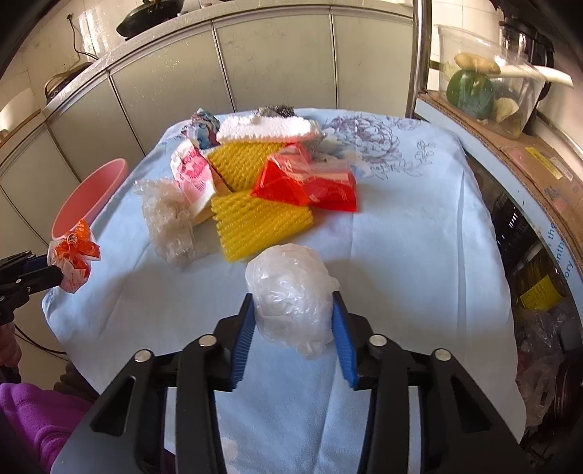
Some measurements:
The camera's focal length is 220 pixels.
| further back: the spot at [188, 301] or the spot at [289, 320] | the spot at [188, 301] |
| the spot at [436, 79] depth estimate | 29.9 centimetres |
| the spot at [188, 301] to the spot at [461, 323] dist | 21.9 centimetres |
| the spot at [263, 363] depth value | 13.2 centimetres |
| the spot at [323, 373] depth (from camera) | 12.4 centimetres |
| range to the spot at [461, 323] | 12.6 centimetres |
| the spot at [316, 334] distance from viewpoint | 11.0 centimetres |
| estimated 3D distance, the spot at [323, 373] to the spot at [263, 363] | 4.0 centimetres |
